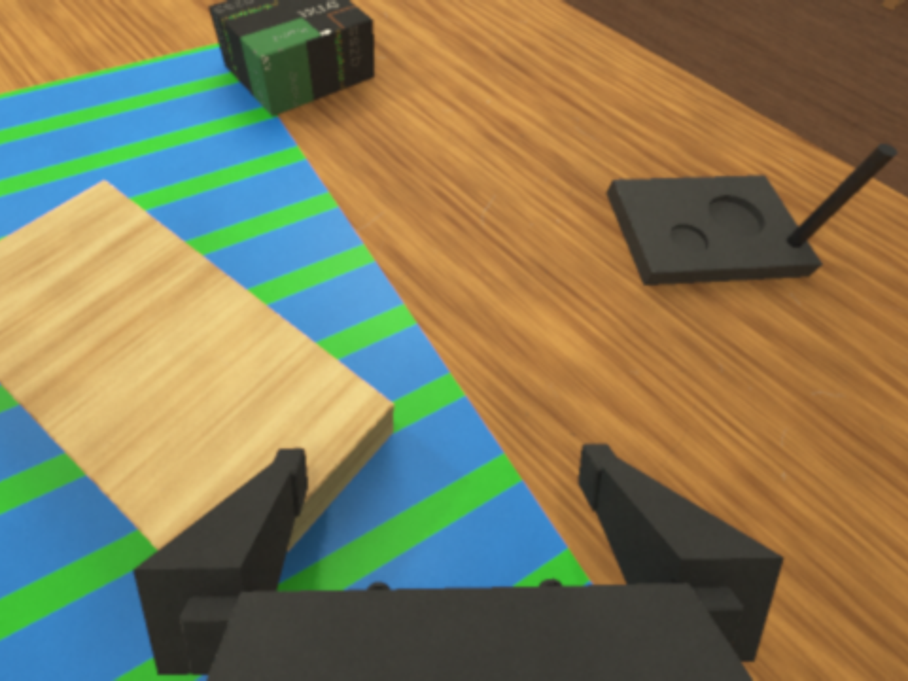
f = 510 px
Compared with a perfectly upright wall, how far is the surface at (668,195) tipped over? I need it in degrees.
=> 90
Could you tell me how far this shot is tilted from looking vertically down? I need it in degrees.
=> 32
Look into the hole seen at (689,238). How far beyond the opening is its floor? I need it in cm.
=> 0.3
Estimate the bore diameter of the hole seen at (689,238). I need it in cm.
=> 2.1
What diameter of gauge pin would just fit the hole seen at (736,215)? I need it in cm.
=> 3.2
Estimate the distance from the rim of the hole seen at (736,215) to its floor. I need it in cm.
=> 0.5
